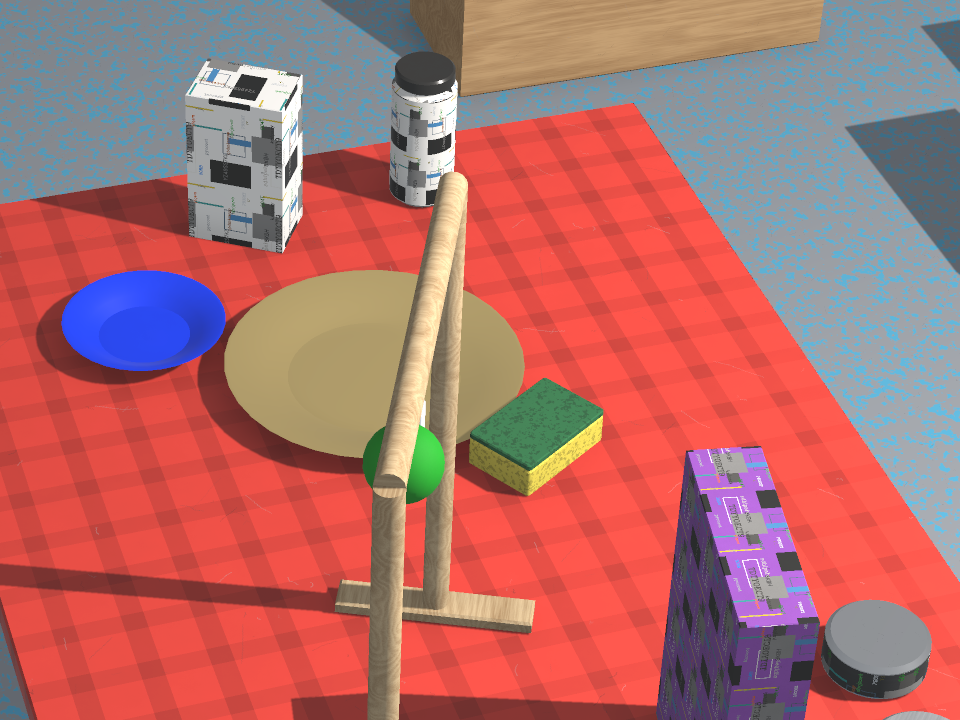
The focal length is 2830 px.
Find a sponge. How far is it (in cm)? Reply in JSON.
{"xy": [535, 436], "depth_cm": 242.1}
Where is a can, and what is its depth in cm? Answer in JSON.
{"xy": [876, 649], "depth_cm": 223.6}
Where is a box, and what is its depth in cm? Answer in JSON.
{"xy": [735, 598], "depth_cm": 192.9}
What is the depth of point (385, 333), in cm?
257.4
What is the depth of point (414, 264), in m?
2.66
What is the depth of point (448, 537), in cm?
223.9
